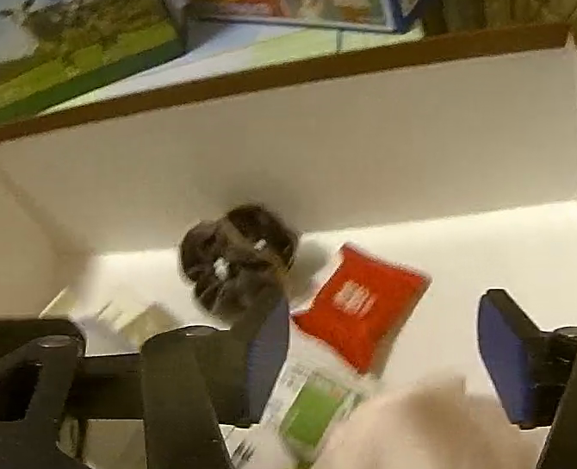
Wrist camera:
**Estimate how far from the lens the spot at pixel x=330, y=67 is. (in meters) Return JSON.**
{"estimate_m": 0.285}

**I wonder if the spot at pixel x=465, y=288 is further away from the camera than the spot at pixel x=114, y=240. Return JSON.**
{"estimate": false}

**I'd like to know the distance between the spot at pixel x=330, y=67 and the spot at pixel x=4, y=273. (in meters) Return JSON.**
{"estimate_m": 0.240}

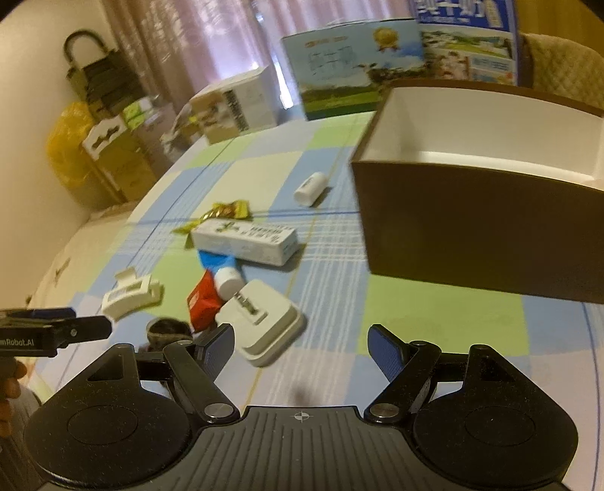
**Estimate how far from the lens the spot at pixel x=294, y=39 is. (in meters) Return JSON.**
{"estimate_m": 0.429}

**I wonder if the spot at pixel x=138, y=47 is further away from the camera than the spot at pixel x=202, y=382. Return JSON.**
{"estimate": true}

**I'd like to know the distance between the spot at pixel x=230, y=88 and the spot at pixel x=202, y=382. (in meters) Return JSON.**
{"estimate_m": 0.630}

